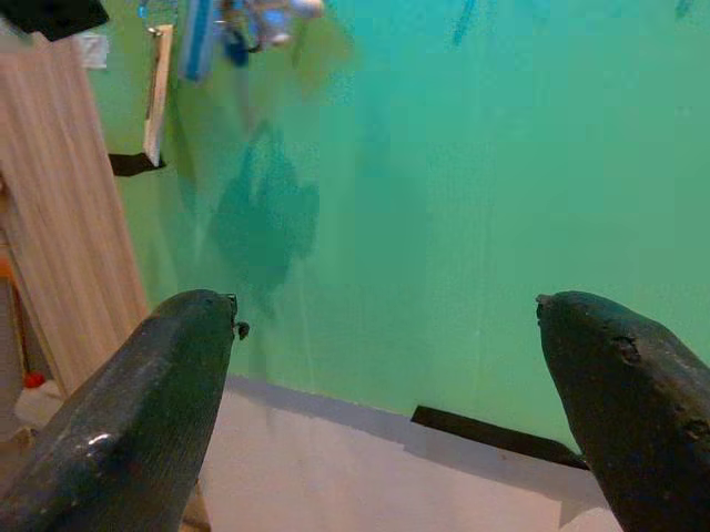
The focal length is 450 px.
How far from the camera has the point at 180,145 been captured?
0.32m

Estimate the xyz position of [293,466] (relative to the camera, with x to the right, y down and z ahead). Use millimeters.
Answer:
(-58, 195, 426)

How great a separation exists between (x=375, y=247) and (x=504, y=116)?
0.353 ft

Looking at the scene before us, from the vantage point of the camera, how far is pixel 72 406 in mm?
61

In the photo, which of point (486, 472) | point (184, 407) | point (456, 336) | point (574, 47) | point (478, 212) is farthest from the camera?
point (486, 472)

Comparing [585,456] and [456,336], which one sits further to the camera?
[456,336]

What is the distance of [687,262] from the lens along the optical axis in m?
0.22

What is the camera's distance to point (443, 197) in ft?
0.84

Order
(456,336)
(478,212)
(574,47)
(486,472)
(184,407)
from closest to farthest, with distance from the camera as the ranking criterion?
(184,407), (574,47), (478,212), (456,336), (486,472)

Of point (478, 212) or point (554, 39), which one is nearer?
point (554, 39)

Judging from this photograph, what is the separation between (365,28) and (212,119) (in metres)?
0.12

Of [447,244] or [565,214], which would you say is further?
[447,244]

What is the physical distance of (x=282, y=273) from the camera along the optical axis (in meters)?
0.33

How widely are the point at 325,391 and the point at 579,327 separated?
11.45 inches

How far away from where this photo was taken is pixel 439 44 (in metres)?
0.23

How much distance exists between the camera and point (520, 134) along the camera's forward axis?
0.749ft

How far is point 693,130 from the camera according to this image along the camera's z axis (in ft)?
0.66

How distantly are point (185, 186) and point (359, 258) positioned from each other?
5.77 inches

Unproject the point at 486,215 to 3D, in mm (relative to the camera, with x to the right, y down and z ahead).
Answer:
(74, -25, 251)

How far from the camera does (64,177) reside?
2.166 feet

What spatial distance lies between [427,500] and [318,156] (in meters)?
0.29

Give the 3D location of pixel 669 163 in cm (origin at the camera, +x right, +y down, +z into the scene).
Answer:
(14.6, -4.5, 20.8)

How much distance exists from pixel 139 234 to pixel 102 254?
14.18 inches
